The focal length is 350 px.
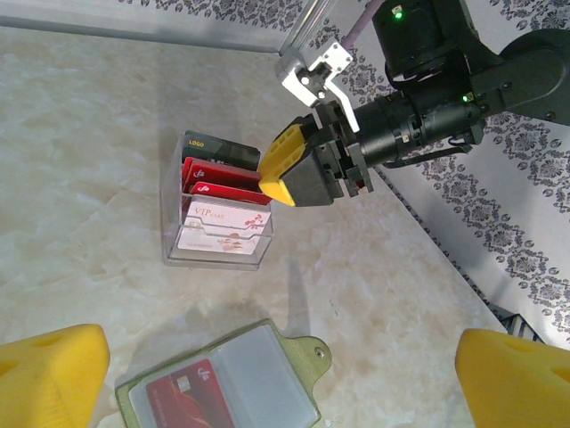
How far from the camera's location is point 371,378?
391mm

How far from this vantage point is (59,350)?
7.6cm

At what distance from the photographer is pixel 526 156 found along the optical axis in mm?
587

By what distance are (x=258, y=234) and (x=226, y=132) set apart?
0.663 feet

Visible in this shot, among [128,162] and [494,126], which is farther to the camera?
[494,126]

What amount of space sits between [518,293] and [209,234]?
1.996 feet

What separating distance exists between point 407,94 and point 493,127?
406mm

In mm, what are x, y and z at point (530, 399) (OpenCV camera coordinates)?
(50, 36, 69)

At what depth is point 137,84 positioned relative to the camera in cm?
46.7

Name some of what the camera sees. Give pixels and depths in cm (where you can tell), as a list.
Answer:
- card holder [241, 379]: 30.4 cm
- clear box [215, 254]
- red card [183, 392]: 27.3 cm

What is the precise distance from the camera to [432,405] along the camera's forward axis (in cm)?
41.5

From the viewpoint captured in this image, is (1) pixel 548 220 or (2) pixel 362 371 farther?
(1) pixel 548 220

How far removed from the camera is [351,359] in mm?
392

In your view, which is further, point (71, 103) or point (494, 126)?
point (494, 126)

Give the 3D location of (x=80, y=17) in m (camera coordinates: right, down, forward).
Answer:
(-0.272, -0.273, 0.474)

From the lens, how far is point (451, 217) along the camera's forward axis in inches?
27.20

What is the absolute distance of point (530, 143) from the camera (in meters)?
0.578

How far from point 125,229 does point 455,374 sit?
45.5 cm
